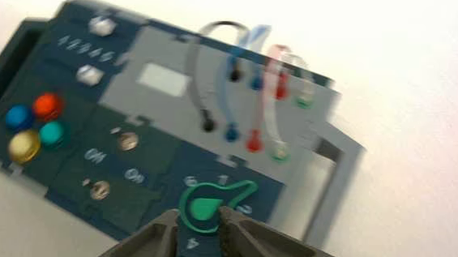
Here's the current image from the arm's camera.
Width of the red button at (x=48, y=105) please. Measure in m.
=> Somewhere near 0.031 metres.
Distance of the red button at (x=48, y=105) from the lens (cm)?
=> Its depth is about 34.9 centimetres.
